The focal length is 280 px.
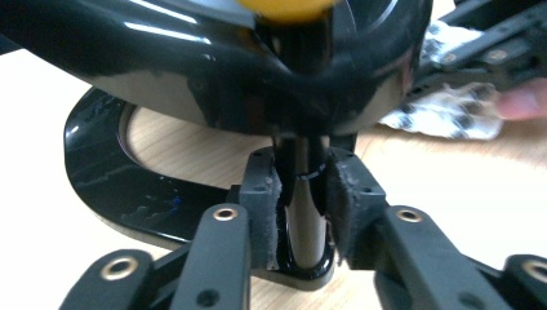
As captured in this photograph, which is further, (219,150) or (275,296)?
(219,150)

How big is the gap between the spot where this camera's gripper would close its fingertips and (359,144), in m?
0.099

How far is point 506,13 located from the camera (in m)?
0.144

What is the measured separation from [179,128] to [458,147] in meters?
0.205

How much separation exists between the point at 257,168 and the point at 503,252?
135 mm

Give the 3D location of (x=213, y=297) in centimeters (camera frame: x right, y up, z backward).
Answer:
(-1.0, -2.5, -4.8)

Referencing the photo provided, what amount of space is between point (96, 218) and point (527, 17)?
250 millimetres

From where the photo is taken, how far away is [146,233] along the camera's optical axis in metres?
0.143

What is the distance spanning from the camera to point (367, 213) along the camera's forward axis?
2.87 inches

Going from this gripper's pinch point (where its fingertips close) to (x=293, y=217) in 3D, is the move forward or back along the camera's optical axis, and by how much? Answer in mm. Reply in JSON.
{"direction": "back", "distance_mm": 20}

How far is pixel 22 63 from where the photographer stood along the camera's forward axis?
346mm

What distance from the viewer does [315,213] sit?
91 millimetres

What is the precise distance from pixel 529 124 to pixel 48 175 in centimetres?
34.6

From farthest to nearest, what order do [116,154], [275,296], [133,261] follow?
[116,154]
[275,296]
[133,261]

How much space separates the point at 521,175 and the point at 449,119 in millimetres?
54

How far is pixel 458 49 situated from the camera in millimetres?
139

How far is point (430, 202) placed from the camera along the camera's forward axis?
6.27 inches

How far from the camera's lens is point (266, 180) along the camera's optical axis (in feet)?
0.266

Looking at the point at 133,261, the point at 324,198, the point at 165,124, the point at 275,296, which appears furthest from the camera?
the point at 165,124

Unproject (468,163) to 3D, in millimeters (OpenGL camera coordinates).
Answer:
(125, -6, -177)

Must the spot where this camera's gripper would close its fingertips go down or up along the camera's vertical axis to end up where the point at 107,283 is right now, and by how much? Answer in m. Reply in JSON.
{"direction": "down", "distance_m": 0.018}

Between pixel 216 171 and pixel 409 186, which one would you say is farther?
pixel 216 171

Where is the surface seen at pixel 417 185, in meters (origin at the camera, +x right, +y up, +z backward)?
(0.088, -0.019, -0.168)

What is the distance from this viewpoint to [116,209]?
0.160 m

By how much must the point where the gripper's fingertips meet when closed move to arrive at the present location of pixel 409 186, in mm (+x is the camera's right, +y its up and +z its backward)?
(72, -13, -56)

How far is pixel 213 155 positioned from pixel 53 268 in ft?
0.360
